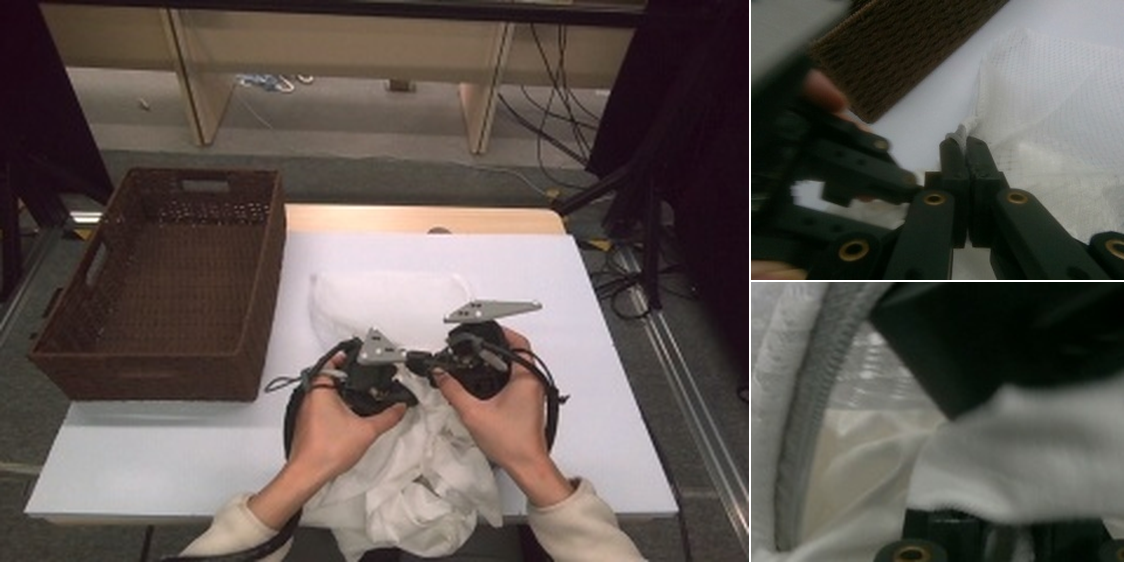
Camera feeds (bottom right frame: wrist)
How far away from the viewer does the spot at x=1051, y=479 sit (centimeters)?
It's roughly 8.1 centimeters from the lens.
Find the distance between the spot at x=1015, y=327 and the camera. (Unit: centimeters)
I'd estimate 6.8 centimeters.
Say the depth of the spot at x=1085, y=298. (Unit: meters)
Looks like 0.069 meters.
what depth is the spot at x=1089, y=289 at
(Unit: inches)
I'd estimate 2.7 inches.
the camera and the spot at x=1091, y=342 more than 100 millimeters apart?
Nope
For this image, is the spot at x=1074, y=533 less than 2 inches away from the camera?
Nope
